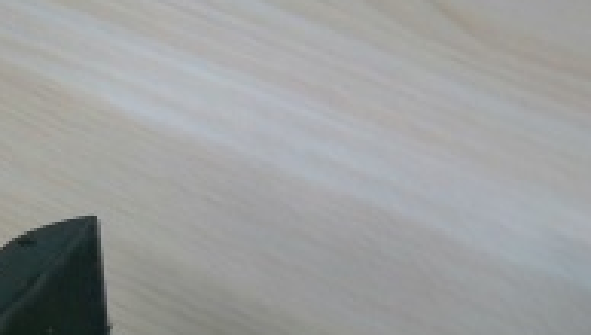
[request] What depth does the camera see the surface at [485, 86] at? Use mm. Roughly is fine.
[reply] about 143 millimeters
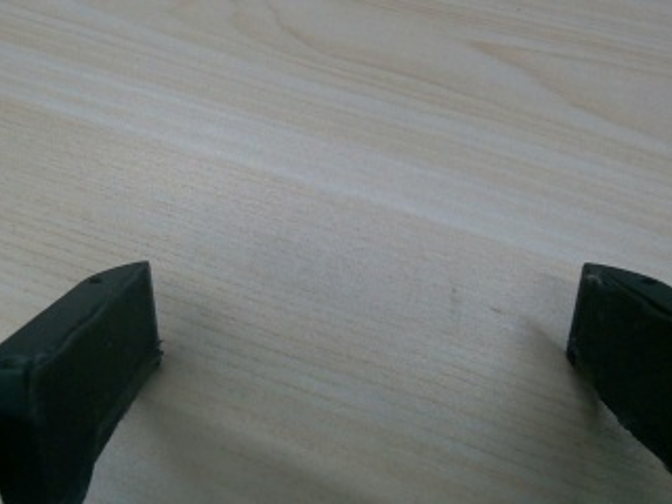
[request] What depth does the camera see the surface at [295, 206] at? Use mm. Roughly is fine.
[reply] about 116 millimeters
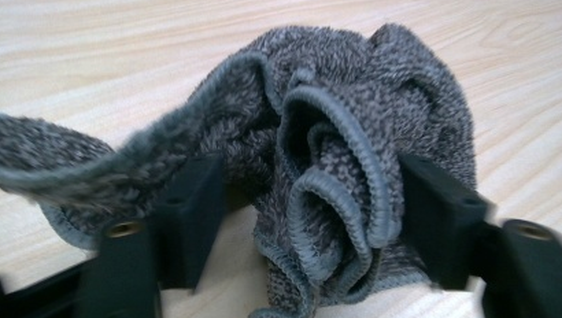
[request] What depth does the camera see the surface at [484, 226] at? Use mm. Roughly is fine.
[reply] about 67 millimeters
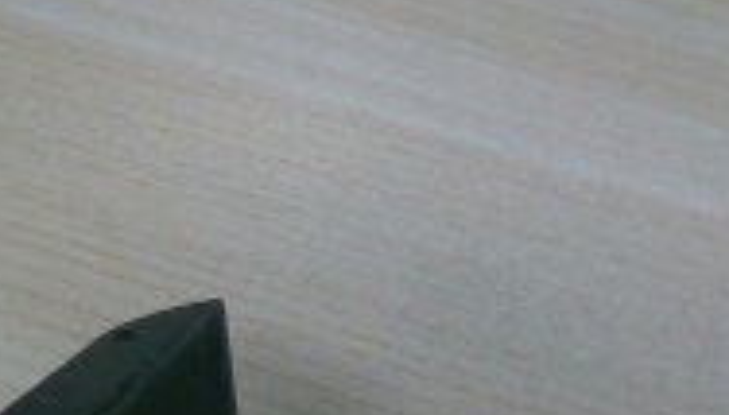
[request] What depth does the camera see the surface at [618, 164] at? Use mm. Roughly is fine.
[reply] about 116 millimeters
